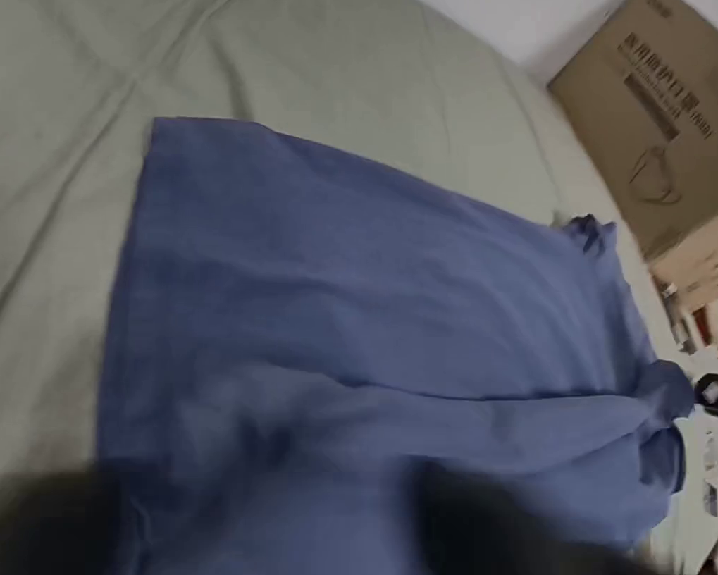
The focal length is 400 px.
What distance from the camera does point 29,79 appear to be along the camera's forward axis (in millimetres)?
179

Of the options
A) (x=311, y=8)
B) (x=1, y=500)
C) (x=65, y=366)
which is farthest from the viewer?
(x=311, y=8)

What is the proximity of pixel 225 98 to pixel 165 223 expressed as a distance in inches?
5.06

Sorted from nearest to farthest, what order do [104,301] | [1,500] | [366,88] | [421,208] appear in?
[1,500], [104,301], [421,208], [366,88]

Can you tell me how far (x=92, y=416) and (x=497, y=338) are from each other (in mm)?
256

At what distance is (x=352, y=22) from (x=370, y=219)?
0.37 meters

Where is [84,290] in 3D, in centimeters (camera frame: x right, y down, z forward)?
(-12.3, 0.1, 15.2)

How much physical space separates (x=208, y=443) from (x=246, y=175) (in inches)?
6.38

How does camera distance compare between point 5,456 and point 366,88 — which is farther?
point 366,88

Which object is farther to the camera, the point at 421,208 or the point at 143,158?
the point at 421,208

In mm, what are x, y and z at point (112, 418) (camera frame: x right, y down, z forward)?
(-98, 55, 135)

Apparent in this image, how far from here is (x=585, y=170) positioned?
741mm

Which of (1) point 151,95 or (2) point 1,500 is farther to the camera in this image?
(1) point 151,95

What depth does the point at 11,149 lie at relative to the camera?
156 mm

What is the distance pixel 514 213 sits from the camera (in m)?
0.41

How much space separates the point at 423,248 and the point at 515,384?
0.11m

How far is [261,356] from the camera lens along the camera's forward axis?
18.0cm

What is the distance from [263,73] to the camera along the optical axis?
300 millimetres

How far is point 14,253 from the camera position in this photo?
0.452 ft

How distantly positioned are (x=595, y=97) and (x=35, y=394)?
120.0 centimetres

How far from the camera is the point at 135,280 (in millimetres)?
168

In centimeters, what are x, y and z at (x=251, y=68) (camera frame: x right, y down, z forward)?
(-8.1, -18.5, 29.6)

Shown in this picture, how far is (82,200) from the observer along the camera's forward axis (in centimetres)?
16.9
